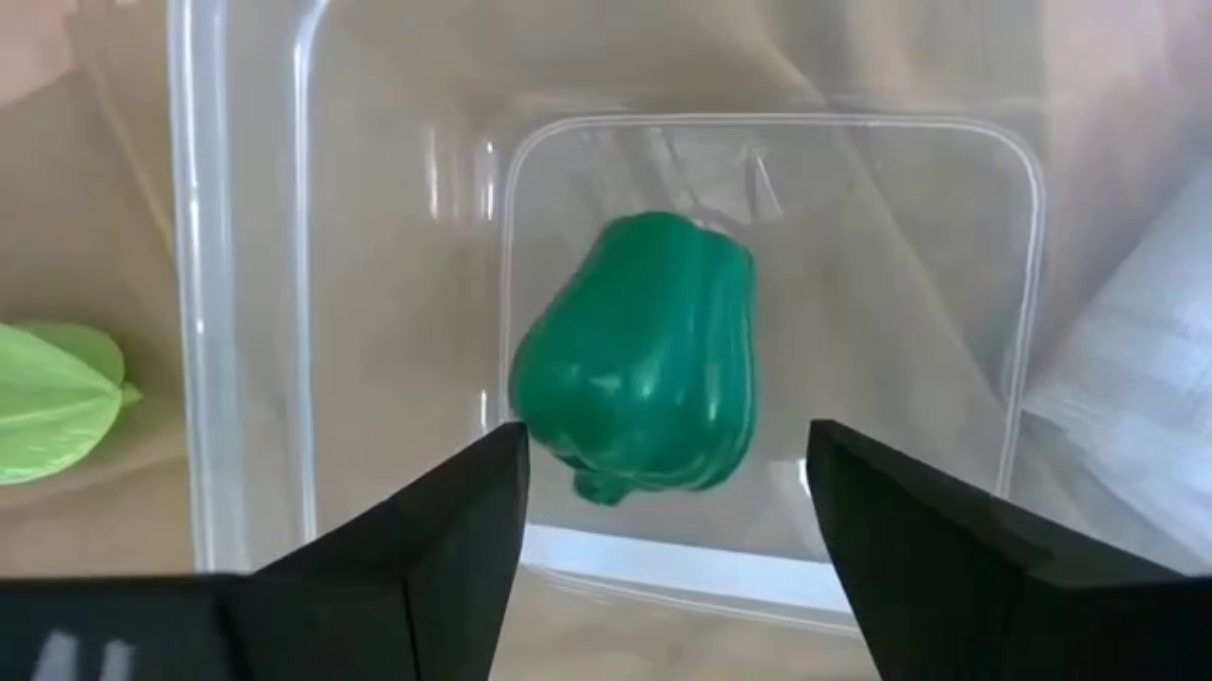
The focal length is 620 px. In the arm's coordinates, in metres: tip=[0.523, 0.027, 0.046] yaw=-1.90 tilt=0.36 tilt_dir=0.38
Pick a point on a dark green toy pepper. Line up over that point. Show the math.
Dark green toy pepper: pixel (641, 360)
Going straight down, the gripper lands at: (680, 441)
Offset right in the image ≈ -0.007 m
Offset up in the image ≈ 0.015 m
Image right, in the arm's axes = (cos(yaw), sin(yaw)) = (cos(-1.90), sin(-1.90)) = (-0.323, -0.946)
Image up, in the arm's axes = (-sin(yaw), cos(yaw)) = (0.946, -0.323)
Move = offset right × image right + offset up × image up = -0.007 × (-0.323, -0.946) + 0.015 × (0.946, -0.323) = (0.016, 0.002) m
New position = tip + move = (0.523, 0.027) + (0.016, 0.002) = (0.539, 0.029) m
Distance to move = √(0.016² + 0.002²) = 0.016 m
Lined up before the move (within 0.02 m)? 0.016 < 0.02, so yes
